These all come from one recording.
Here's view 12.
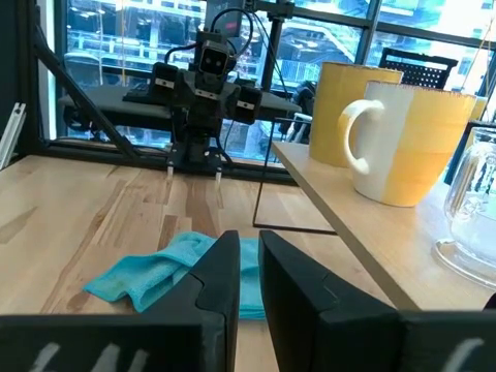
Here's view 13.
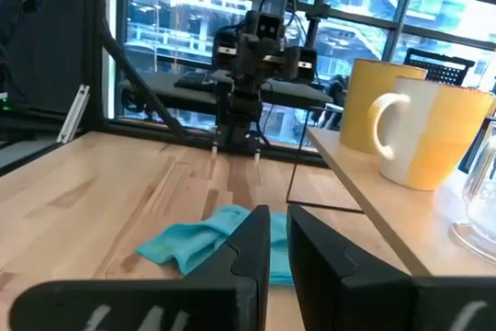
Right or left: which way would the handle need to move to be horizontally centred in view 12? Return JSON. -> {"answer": "left"}
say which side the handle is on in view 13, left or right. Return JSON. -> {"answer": "right"}
